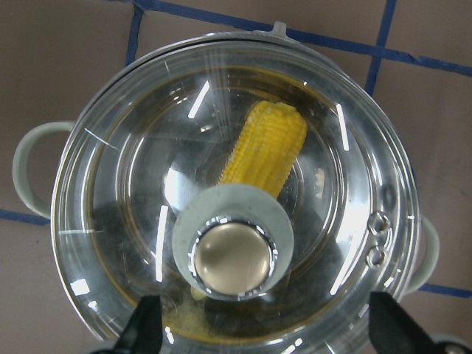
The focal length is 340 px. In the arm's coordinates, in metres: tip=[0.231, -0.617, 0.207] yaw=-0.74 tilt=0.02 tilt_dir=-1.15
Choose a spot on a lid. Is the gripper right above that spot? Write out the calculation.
Lid: at (151, 143)
Going straight down, the gripper lands at: (260, 288)
Error right in the picture ≈ -0.086 m
Error up in the picture ≈ 0.075 m
Picture right, in the arm's axes = (cos(yaw), sin(yaw)) = (cos(-0.74), sin(-0.74)) = (0.738, -0.674)
Picture up, in the arm's axes = (-sin(yaw), cos(yaw)) = (0.674, 0.738)
Move = error right × picture right + error up × picture up = -0.086 × (0.738, -0.674) + 0.075 × (0.674, 0.738) = (-0.013, 0.113) m
Target = tip + move = (0.231, -0.617) + (-0.013, 0.113) = (0.218, -0.504) m
Distance to move = √((-0.013)² + 0.113²) = 0.114 m
Lined up (within 0.02 m)? 0.114 ≥ 0.02, so no
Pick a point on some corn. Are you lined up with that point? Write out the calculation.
Corn: at (271, 139)
Going straight down, the gripper lands at: (260, 288)
Error right in the picture ≈ 0.016 m
Error up in the picture ≈ 0.077 m
Picture right, in the arm's axes = (cos(yaw), sin(yaw)) = (cos(-0.74), sin(-0.74)) = (0.738, -0.674)
Picture up, in the arm's axes = (-sin(yaw), cos(yaw)) = (0.674, 0.738)
Move = error right × picture right + error up × picture up = 0.016 × (0.738, -0.674) + 0.077 × (0.674, 0.738) = (0.064, 0.046) m
Target = tip + move = (0.231, -0.617) + (0.064, 0.046) = (0.295, -0.571) m
Distance to move = √(0.064² + 0.046²) = 0.079 m
Lined up (within 0.02 m)? 0.079 ≥ 0.02, so no
